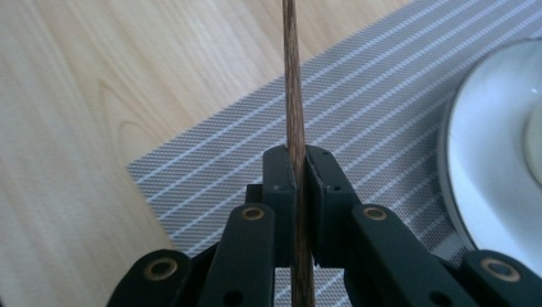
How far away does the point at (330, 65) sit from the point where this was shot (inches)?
7.7 inches.

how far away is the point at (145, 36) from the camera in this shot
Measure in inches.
7.2 inches.

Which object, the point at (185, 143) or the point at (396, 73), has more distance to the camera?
The point at (396, 73).

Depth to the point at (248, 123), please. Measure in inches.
7.1 inches.

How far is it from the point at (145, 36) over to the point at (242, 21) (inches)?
2.6 inches.

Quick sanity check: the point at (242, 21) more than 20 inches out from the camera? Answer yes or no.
No.

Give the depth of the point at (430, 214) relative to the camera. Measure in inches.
7.2 inches.

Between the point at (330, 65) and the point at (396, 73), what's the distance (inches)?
2.0 inches.

